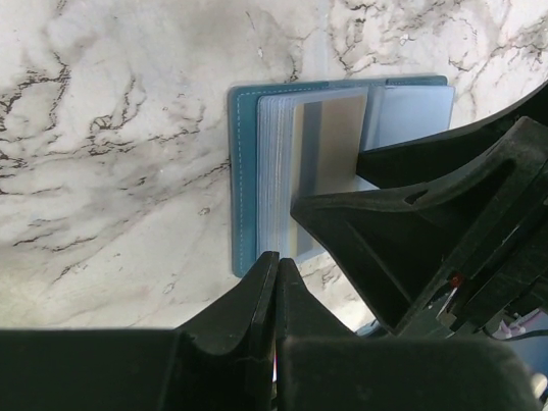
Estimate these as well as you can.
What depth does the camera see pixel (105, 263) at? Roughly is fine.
About 18 cm.
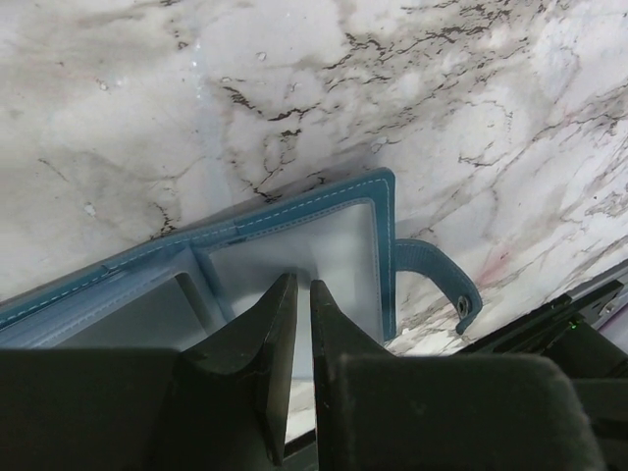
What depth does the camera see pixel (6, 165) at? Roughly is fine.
About 9 cm.
